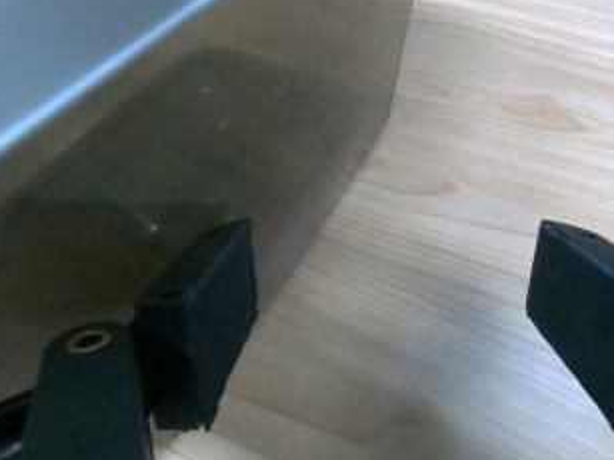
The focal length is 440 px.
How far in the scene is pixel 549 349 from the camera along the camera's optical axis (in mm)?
140

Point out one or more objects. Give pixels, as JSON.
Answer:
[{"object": "clear wall", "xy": [177, 161]}]

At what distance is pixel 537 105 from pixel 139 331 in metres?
0.211

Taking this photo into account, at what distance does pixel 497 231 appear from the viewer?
168 mm

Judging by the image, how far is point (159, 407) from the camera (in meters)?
0.074

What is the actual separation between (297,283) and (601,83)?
7.51 inches

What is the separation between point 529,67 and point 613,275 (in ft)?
0.628

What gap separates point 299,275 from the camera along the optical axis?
0.164 meters

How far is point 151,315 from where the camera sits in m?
0.069

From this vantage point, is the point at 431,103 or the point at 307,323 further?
the point at 431,103

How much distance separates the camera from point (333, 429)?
5.23 inches

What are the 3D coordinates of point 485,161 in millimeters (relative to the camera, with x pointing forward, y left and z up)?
(189, -80, 31)

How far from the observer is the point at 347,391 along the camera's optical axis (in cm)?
13.9

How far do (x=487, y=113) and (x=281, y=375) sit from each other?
0.156 metres

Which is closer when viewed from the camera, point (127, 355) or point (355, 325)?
point (127, 355)

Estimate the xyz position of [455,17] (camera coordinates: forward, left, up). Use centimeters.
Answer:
(25.4, -8.9, 12.9)

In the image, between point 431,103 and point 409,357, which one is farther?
point 431,103

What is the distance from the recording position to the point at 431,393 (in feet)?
0.446
